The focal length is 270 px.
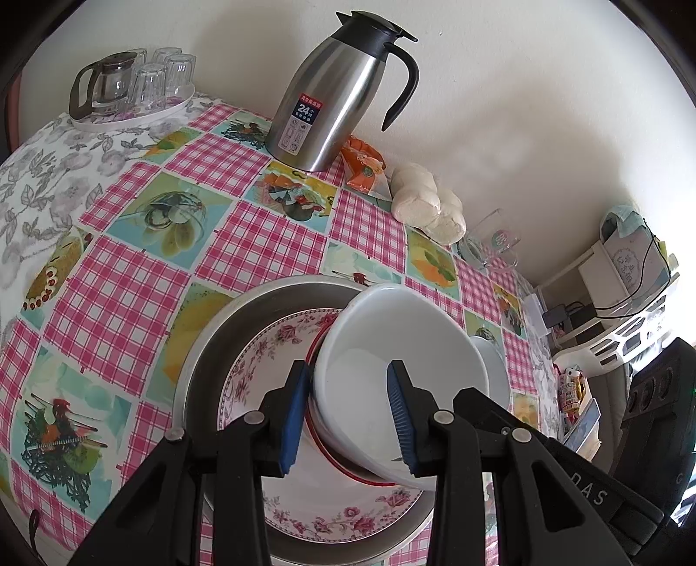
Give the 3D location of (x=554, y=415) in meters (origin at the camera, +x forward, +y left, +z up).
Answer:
(0.443, -0.490, -0.272)

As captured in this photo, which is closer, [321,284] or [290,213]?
[321,284]

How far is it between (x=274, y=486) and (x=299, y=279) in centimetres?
15.6

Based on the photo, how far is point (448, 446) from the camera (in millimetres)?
64

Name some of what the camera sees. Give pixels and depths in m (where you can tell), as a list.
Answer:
- floral plate (261,353): 0.176 m
- white bowl (391,322): 0.168 m
- orange packet (363,166): 0.397 m
- red-rimmed bowl (343,468)
- steel flask (339,96): 0.288 m
- glass mug (496,240)

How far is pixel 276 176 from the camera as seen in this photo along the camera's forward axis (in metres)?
0.347

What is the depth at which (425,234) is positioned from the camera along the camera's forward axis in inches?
18.47

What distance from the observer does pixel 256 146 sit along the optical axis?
1.204 ft

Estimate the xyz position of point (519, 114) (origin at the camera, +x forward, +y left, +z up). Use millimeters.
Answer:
(366, -359, 384)

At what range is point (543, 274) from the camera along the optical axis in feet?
2.298

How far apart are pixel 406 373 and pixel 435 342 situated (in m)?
0.073

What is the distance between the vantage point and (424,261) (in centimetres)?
41.5

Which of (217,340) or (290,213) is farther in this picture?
(290,213)

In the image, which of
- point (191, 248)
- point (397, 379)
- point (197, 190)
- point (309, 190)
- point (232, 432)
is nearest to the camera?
point (232, 432)

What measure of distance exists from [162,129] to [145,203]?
0.606 feet

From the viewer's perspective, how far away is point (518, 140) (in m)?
0.414

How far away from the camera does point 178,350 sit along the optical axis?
188mm

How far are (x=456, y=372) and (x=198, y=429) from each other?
0.167 meters
